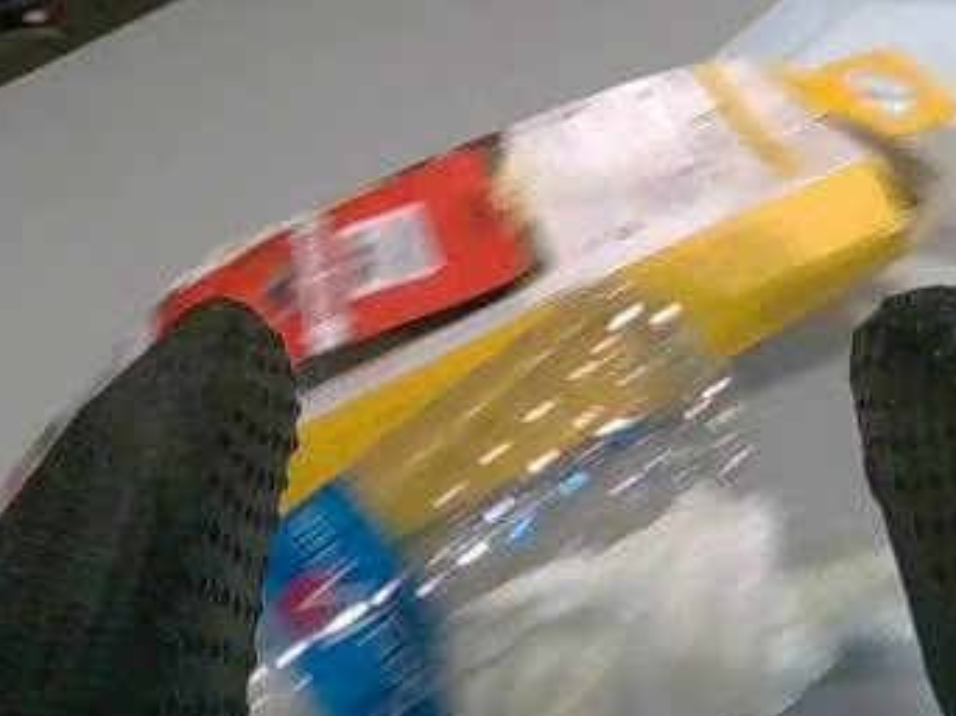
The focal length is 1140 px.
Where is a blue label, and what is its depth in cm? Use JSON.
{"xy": [342, 608], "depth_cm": 17.1}
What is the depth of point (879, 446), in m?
0.100
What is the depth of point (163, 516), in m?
0.070
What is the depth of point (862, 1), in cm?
34.7
